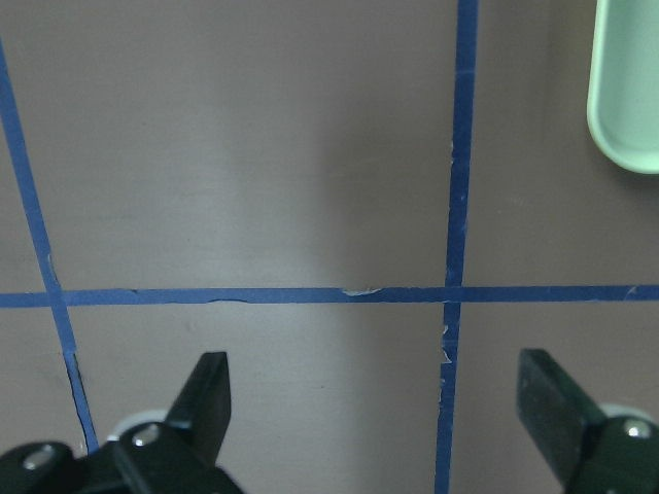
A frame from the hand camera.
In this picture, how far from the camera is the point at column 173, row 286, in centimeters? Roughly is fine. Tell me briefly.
The point at column 173, row 286 has a depth from the camera of 29 cm.
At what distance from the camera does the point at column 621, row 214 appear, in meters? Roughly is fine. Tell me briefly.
The distance between the lens and the point at column 621, row 214 is 0.26 m.
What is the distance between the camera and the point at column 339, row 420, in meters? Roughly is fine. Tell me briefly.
The point at column 339, row 420 is at a depth of 0.31 m.
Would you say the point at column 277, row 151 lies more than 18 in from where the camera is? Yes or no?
no
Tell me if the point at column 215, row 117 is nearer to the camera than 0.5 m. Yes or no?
yes
